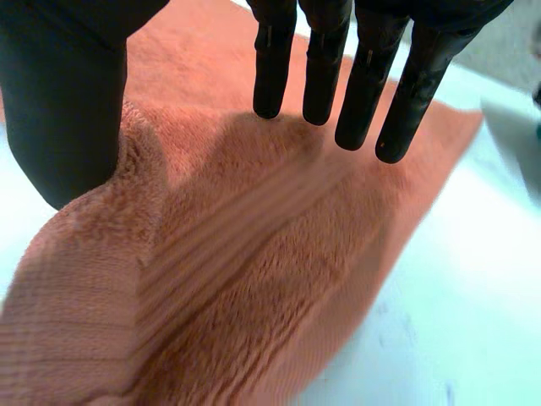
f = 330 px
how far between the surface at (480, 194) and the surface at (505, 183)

0.042 m

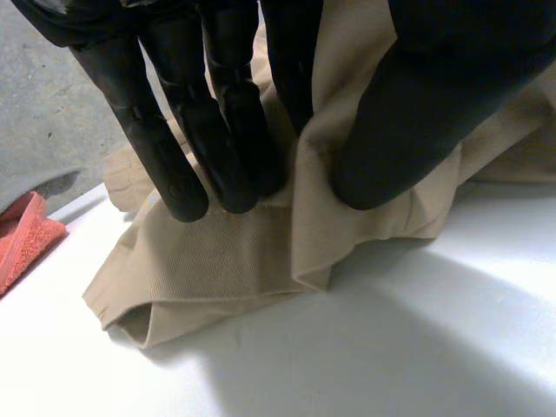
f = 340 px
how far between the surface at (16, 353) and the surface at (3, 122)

0.432 m

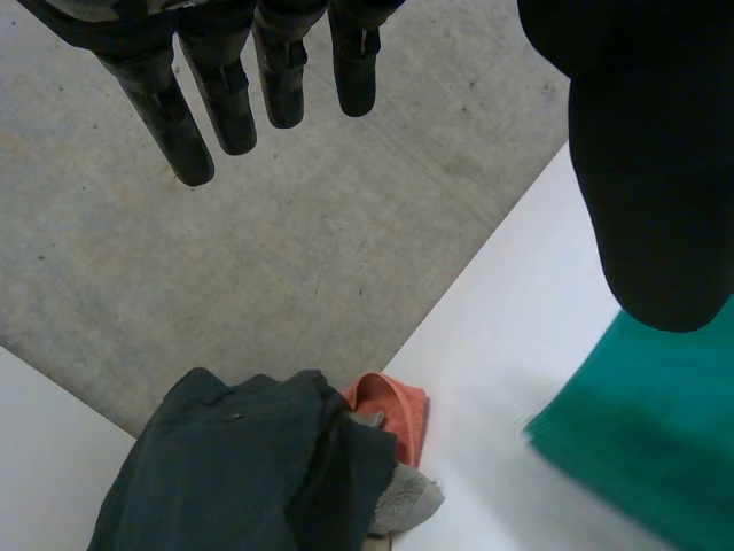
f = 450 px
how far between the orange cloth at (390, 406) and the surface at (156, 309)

0.372 m

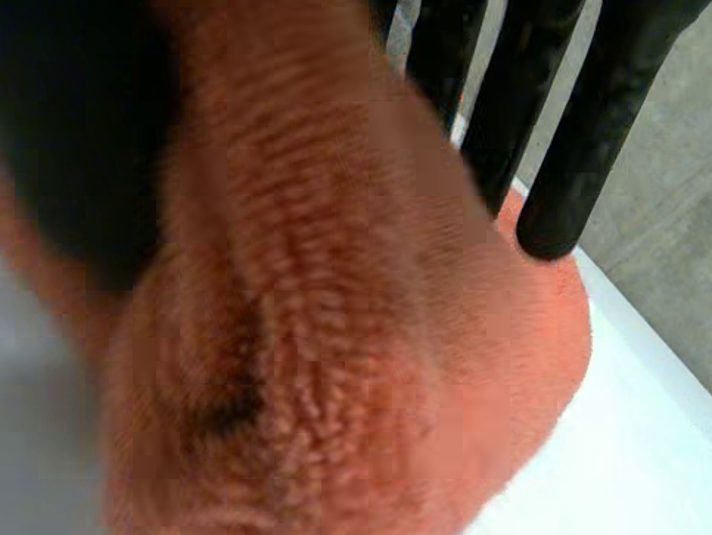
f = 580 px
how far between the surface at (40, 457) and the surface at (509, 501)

0.130 m

